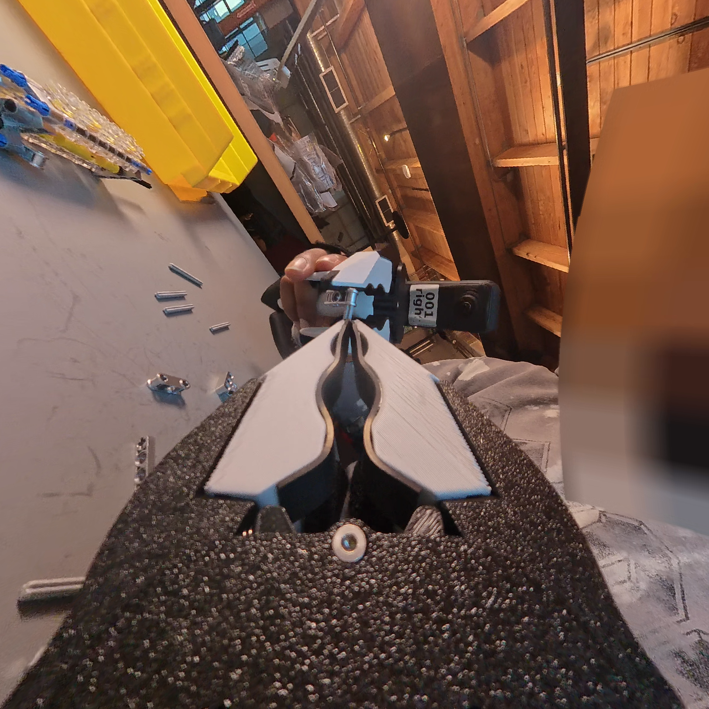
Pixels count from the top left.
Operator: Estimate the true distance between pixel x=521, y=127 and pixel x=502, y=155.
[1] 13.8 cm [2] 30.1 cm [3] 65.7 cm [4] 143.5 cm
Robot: 2
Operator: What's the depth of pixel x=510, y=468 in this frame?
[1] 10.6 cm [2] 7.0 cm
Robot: 2
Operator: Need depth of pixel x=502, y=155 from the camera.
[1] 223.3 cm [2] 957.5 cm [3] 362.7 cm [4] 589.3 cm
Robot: 3
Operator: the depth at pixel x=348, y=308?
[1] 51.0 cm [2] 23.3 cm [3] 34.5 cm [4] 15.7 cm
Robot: 4
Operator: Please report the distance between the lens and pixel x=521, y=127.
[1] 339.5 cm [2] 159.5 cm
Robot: 1
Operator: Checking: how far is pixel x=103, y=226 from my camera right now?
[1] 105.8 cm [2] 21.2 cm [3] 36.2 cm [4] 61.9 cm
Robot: 2
